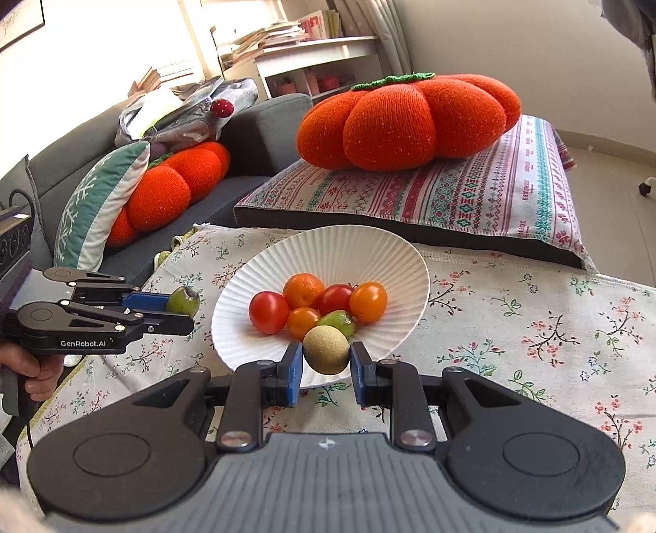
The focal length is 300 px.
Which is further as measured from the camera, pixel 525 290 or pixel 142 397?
pixel 525 290

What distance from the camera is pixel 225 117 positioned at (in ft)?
1.956

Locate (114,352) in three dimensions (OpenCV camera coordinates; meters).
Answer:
(-0.142, 0.050, 0.167)

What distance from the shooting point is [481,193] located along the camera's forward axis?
0.311 metres

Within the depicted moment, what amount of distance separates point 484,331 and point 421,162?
0.220 metres

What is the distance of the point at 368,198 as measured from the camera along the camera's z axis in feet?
1.280

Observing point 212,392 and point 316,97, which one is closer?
point 212,392

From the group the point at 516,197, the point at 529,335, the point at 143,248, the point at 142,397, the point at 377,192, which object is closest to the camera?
the point at 142,397

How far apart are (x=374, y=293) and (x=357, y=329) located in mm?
36

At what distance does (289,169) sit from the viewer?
1.875 ft

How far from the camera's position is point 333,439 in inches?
2.15

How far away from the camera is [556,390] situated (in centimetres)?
17.6

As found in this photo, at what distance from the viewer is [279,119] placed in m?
0.641

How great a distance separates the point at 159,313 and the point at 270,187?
1.175 feet

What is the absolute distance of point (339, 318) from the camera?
0.257m

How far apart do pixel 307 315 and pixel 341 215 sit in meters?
0.176

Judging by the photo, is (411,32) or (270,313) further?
(411,32)

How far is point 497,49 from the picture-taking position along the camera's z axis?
118.2 centimetres

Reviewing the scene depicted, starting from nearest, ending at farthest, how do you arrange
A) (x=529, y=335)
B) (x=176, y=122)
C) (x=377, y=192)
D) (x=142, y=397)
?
(x=142, y=397), (x=529, y=335), (x=377, y=192), (x=176, y=122)

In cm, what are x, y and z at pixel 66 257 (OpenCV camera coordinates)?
(-49.9, -3.9, 43.2)

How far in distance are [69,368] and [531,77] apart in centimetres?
226.4

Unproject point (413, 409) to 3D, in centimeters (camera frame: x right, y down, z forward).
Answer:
(2.2, 3.3, 6.9)

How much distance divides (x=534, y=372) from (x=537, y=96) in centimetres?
187.2
